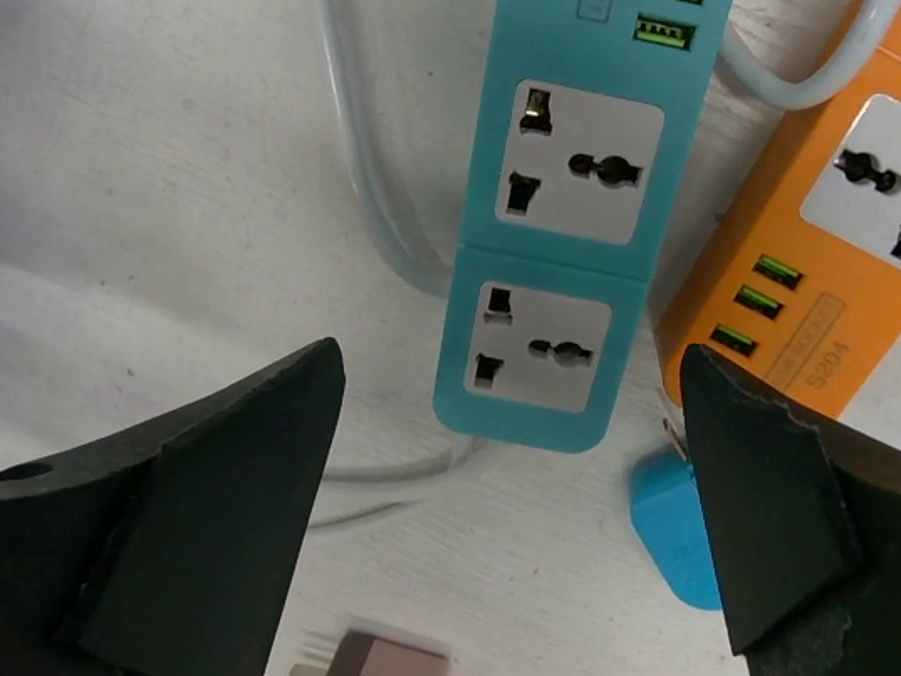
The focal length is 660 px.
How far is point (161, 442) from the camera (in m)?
0.088
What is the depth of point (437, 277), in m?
0.213
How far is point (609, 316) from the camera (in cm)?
16.7
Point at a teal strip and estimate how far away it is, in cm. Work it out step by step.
Pixel: (569, 210)
Edge pixels: (474, 131), (685, 166)
Span in pixels = √((685 - 474)² + (166 - 131)²) = 214 px
Physical span ≈ 4.9 cm
Depth = focal length × physical span / span in pixels = 660 × 4.9 / 214 = 15.1 cm
